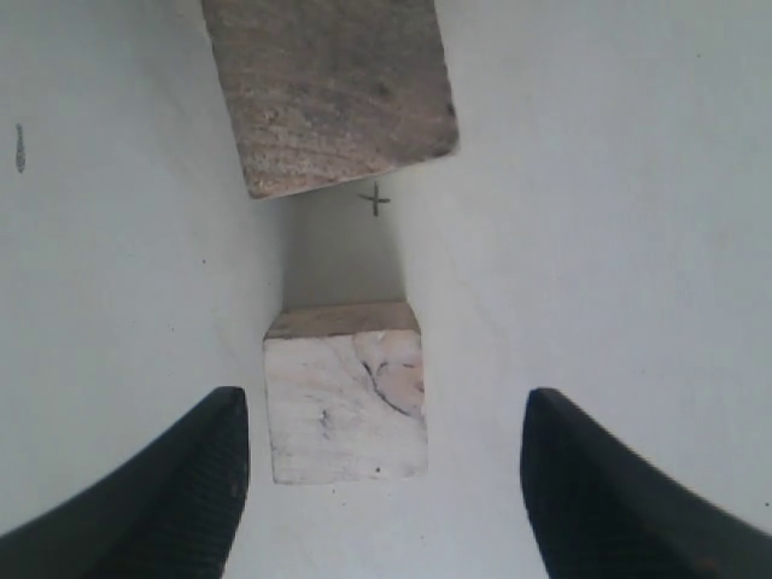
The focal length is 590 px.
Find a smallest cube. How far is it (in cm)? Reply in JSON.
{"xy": [344, 364], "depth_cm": 14.6}
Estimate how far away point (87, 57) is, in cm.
17.3
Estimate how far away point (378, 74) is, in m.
0.128
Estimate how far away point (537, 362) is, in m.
0.188
